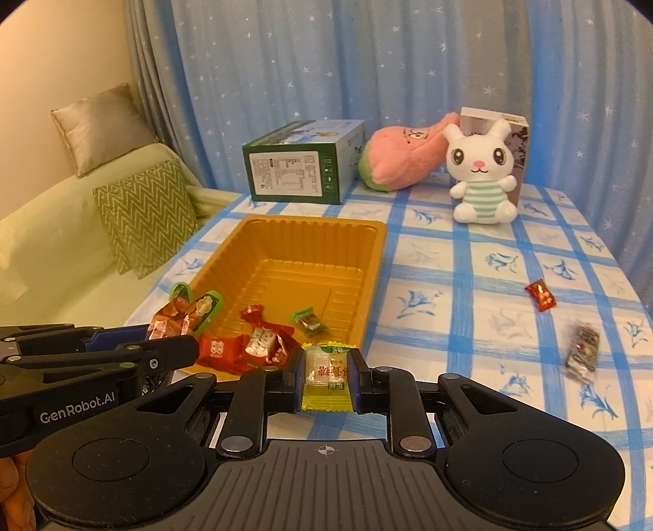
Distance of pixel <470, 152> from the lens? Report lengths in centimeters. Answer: 43.8 centimetres.
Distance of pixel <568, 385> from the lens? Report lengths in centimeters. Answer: 24.5 centimetres.
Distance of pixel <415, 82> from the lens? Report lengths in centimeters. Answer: 67.1 centimetres.
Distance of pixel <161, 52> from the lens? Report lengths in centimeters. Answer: 92.7 centimetres.
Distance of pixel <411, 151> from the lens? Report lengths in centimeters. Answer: 54.8 centimetres.
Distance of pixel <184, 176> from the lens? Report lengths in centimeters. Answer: 130.2 centimetres.
